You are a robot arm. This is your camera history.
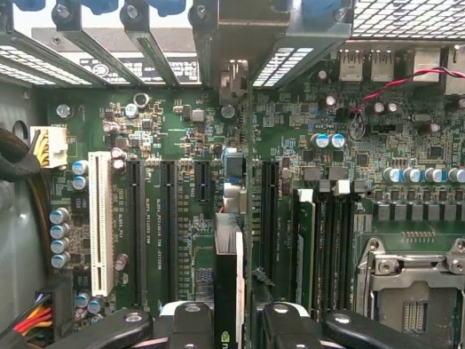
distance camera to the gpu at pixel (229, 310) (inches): 5
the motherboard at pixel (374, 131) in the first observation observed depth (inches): 9
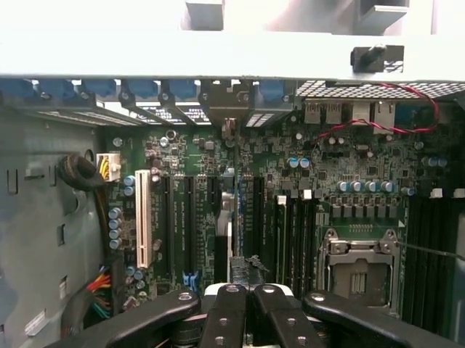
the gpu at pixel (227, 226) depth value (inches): 7
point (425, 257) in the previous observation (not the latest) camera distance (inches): 9
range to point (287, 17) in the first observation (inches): 4
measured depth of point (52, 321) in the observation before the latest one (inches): 8
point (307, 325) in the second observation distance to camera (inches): 3
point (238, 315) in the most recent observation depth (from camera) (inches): 3
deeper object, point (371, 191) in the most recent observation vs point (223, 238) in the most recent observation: point (371, 191) in the most recent observation
